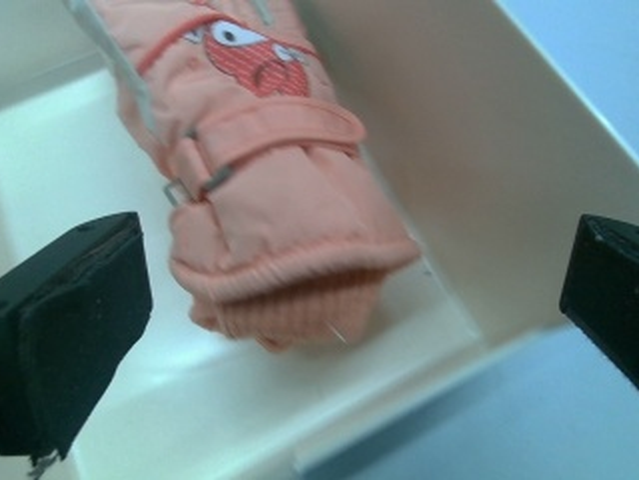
3D distance between the spot at 8,35 and the spot at 612,299: 320 mm
the spot at 108,429 depth: 209 mm
the spot at 592,71 to the spot at 284,457 depth separation: 71 mm
closest between the spot at 332,463 and the spot at 244,319: the spot at 244,319
range to the spot at 612,299: 77 mm
camera range to the spot at 8,35: 253 mm
Euclidean distance the spot at 284,457 to the spot at 244,319: 93 mm
